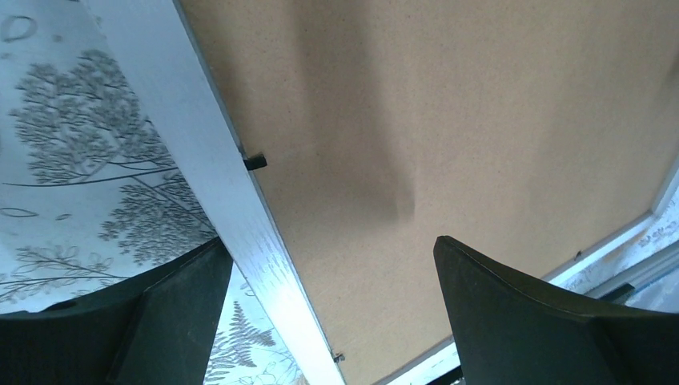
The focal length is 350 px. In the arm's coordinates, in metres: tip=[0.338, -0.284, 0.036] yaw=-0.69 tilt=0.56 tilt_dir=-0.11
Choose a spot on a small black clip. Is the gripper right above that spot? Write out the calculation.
Small black clip: at (255, 162)
Spot straight below the gripper: (326, 227)
Gap right in the image ≈ -0.027 m
Gap up in the image ≈ 0.039 m
Image right, in the arm's axes = (cos(yaw), sin(yaw)) = (cos(-0.69), sin(-0.69)) = (0.771, -0.637)
Image up, in the arm's axes = (-sin(yaw), cos(yaw)) = (0.637, 0.771)
Move = gap right · image right + gap up · image up = -0.027 · (0.771, -0.637) + 0.039 · (0.637, 0.771) = (0.004, 0.047) m
Goal = tip + move = (0.338, -0.284) + (0.004, 0.047) = (0.342, -0.237) m
Distance to move = √(0.004² + 0.047²) = 0.047 m
Lined up (within 0.02 m)? 0.047 ≥ 0.02, so no
